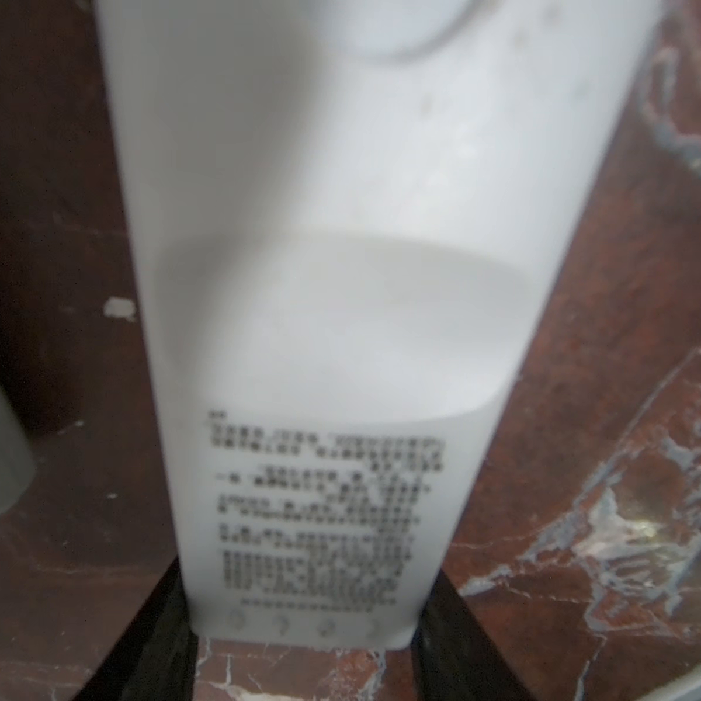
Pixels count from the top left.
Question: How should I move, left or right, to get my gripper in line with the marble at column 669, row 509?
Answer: Right!

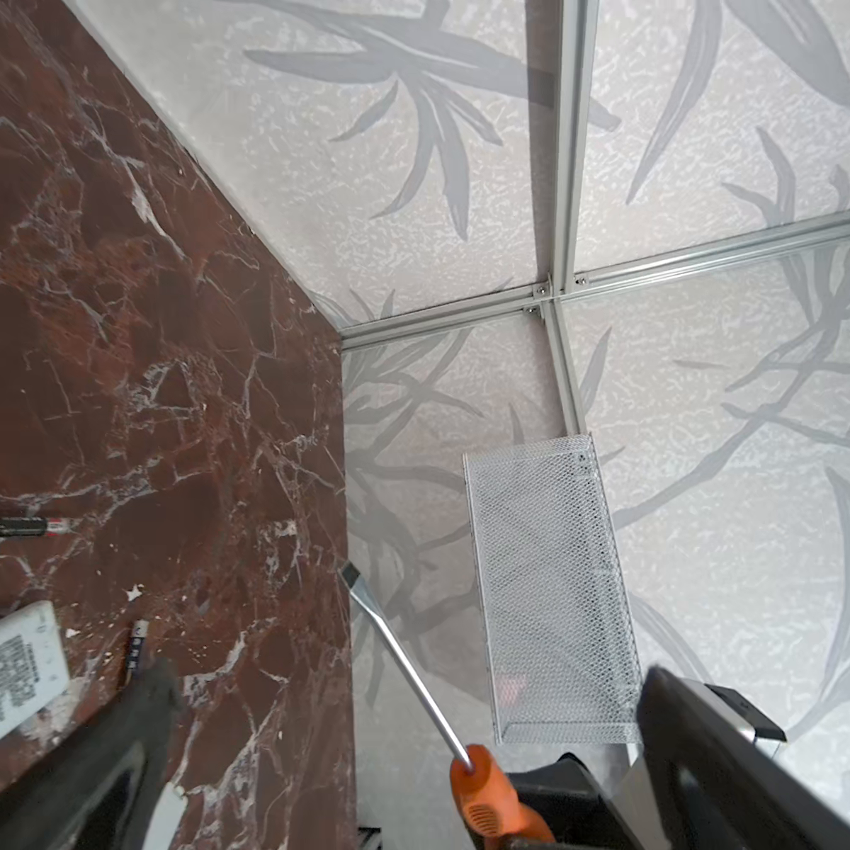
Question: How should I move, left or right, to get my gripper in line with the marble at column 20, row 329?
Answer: Left!

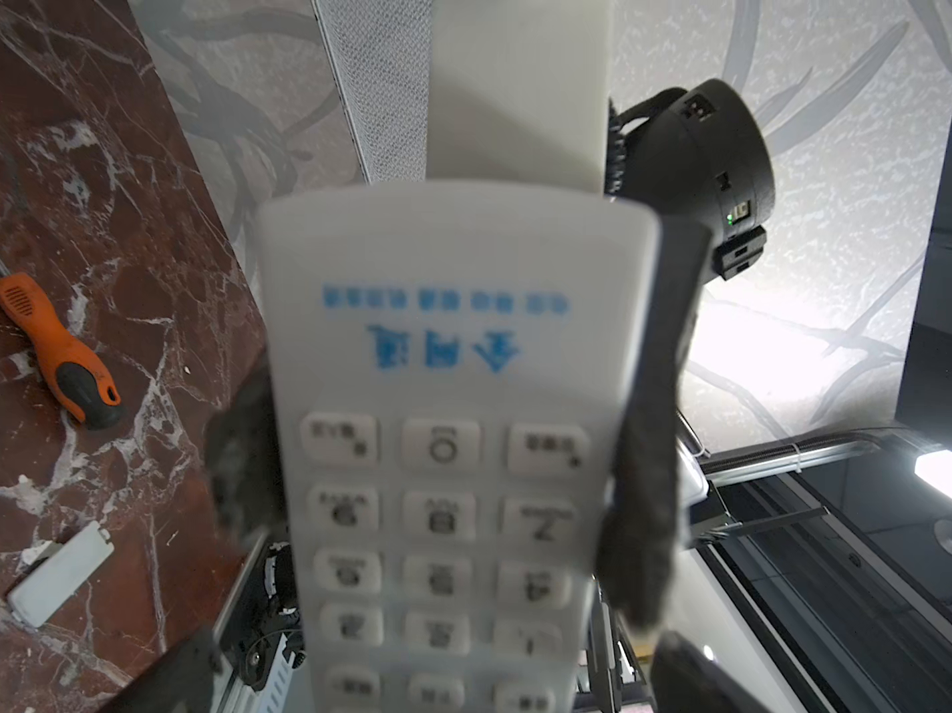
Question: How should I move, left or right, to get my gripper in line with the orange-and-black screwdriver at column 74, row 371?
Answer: Left!

